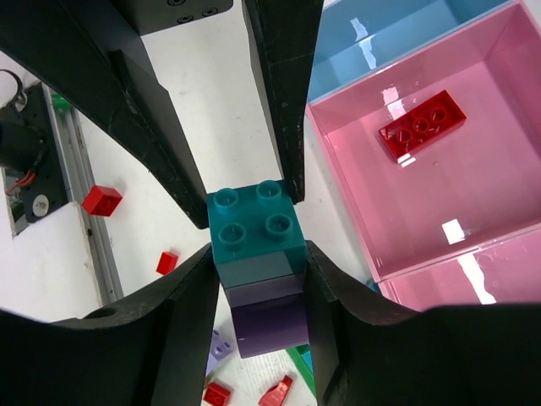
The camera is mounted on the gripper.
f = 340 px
Operator: For grasp planning: is the width of the flat red brick seen at <421, 124> more than 0.6in?
Robot: yes
Operator: Which direction on screen, down or up, brings the flat red brick seen at <421, 124> to the pink bin seen at <473, 190>?
Robot: down
Operator: Toward which side of the image, left or right, must the flat red brick seen at <421, 124> move to be horizontally centred?
Robot: left
